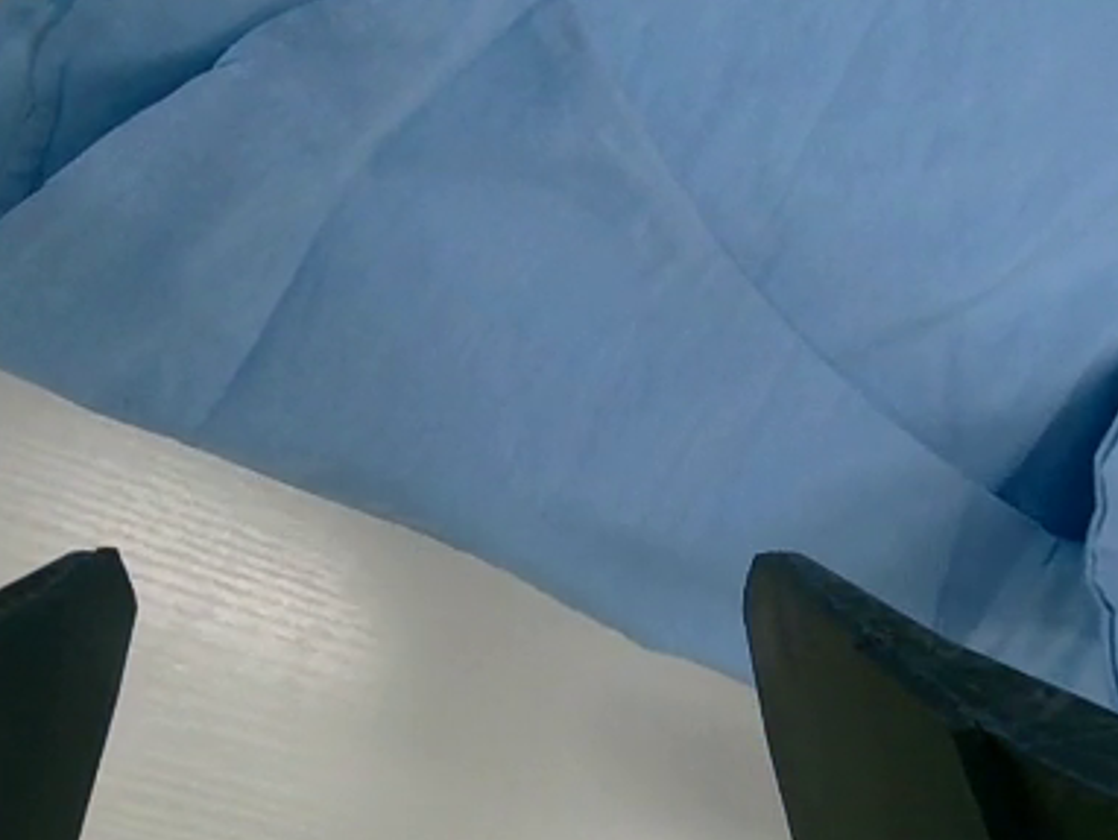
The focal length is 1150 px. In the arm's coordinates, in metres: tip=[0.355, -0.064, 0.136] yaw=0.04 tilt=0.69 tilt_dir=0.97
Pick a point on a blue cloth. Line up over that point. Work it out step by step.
Blue cloth: pixel (636, 159)
Going straight down, the gripper lands at: (220, 363)
Gap right in the image: about 0.108 m
Gap up in the image: about 0.036 m
Image right, in the arm's axes = (cos(yaw), sin(yaw)) = (cos(0.04), sin(0.04)) = (0.999, 0.040)
Image up, in the arm's axes = (-sin(yaw), cos(yaw)) = (-0.040, 0.999)
Move = gap right * image right + gap up * image up = 0.108 * (0.999, 0.040) + 0.036 * (-0.040, 0.999) = (0.106, 0.040) m
New position = tip + move = (0.355, -0.064) + (0.106, 0.040) = (0.461, -0.024) m
Length of the move = sqrt(0.106^2 + 0.040^2) = 0.113 m
Lined up to begin with (within 0.02 m)? 0.113 >= 0.02, so no
